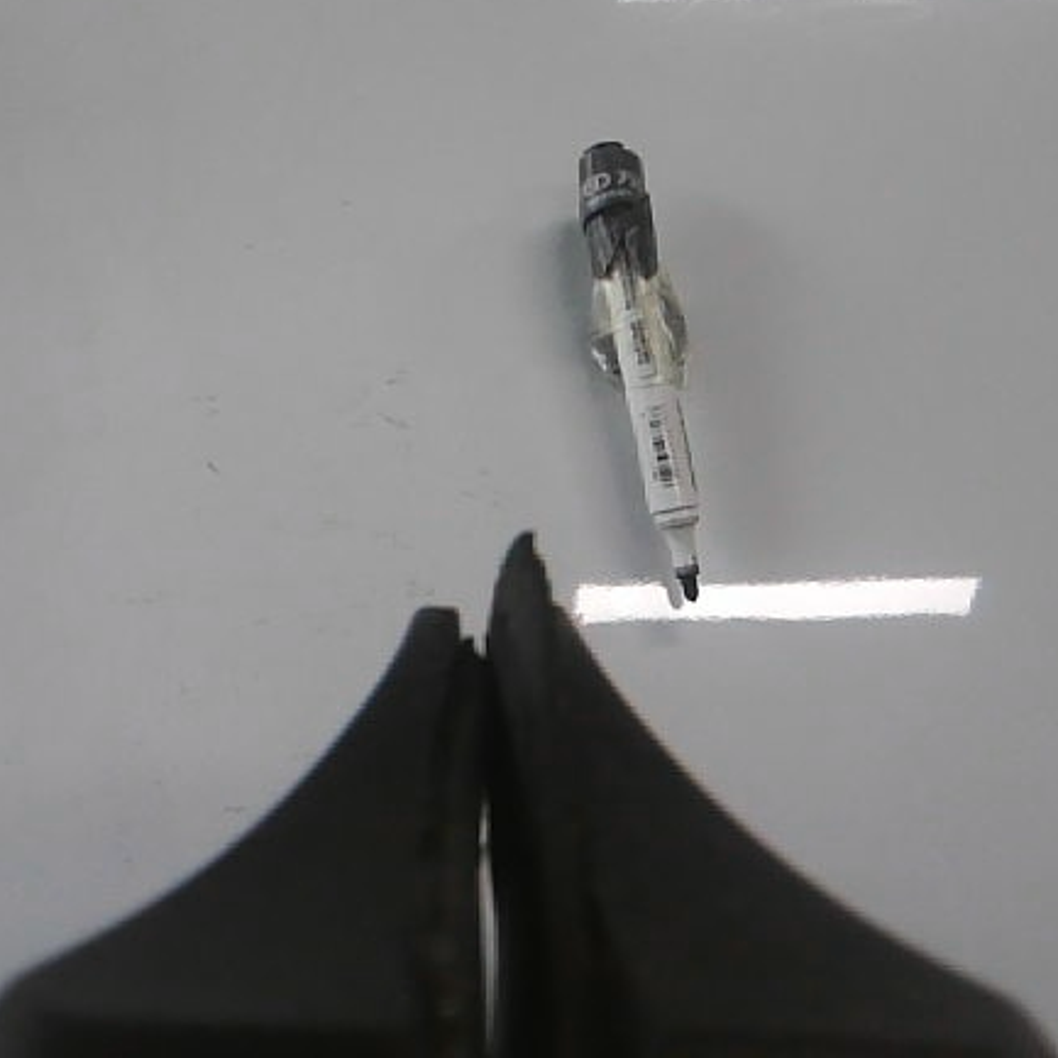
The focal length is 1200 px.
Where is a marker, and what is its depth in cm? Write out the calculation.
Location: (643, 375)
Edge pixels: (619, 143), (657, 527)
Size in the image = sqrt((657 - 619)^2 + (527 - 143)^2) = 386 px
Actual size: about 11.4 cm
Depth = focal length * actual size / size in the image = 1200 * 11.4 / 386 = 35.4 cm
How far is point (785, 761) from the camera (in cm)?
34.6
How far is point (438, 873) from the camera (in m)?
0.074
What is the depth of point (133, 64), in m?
0.392
